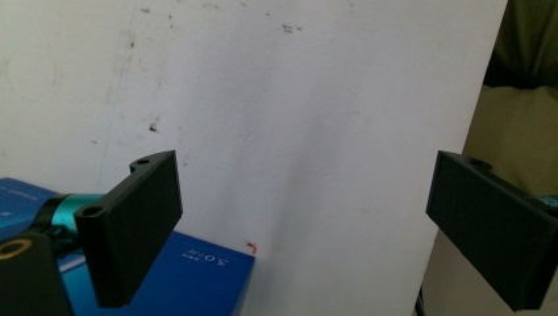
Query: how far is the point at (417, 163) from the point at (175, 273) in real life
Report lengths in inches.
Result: 8.0 inches
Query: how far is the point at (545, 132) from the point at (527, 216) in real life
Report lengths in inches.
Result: 14.1 inches
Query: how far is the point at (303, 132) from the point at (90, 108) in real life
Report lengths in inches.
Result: 7.6 inches
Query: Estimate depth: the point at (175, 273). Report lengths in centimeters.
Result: 19.5 centimeters
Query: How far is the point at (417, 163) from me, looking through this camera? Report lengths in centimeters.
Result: 23.4 centimeters
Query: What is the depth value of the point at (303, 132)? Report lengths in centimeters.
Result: 24.0 centimeters
